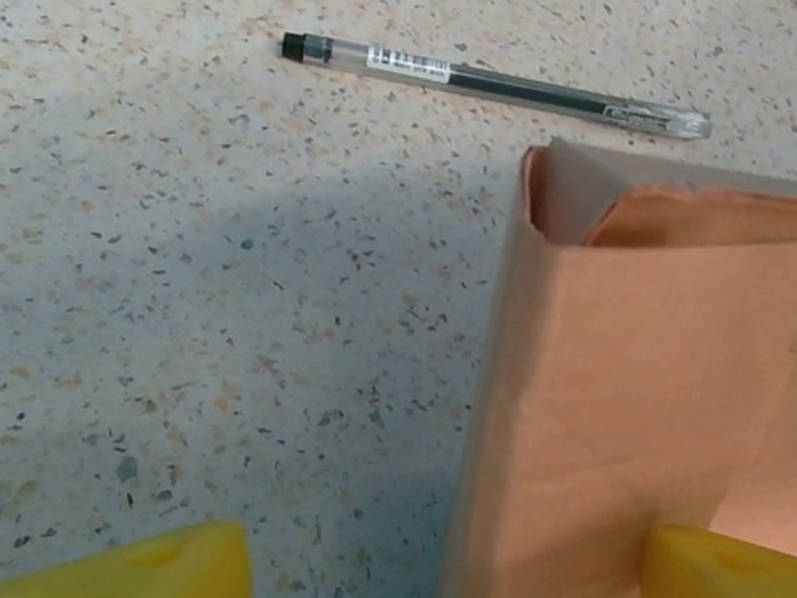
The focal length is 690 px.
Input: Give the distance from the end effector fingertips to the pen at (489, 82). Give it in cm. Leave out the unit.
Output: 16.8
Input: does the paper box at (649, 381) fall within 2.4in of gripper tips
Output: yes
